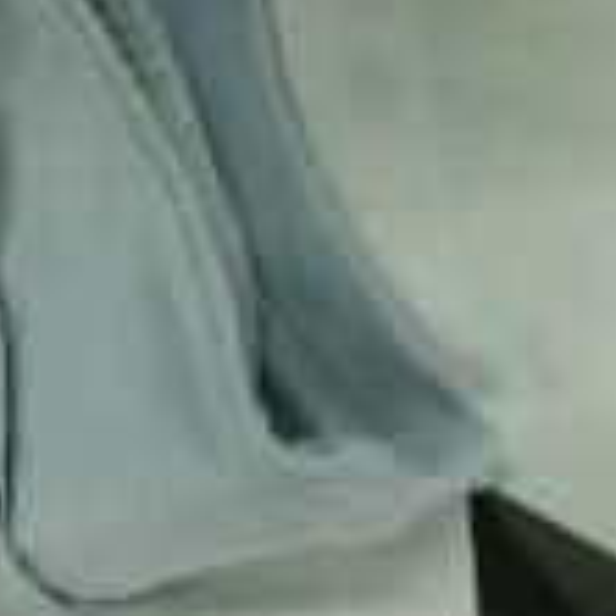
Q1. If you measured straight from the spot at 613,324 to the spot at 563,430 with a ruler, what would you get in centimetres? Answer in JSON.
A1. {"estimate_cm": 2.1}

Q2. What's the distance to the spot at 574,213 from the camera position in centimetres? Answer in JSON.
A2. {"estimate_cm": 21.6}

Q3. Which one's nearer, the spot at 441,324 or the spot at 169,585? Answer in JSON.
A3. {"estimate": "spot at 441,324"}

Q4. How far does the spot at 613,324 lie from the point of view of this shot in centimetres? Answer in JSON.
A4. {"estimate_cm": 21.7}

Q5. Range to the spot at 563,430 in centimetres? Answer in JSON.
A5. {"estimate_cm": 22.5}

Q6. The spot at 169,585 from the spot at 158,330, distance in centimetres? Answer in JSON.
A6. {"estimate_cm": 6.2}

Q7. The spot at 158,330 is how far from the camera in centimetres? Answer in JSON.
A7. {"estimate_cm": 24.1}

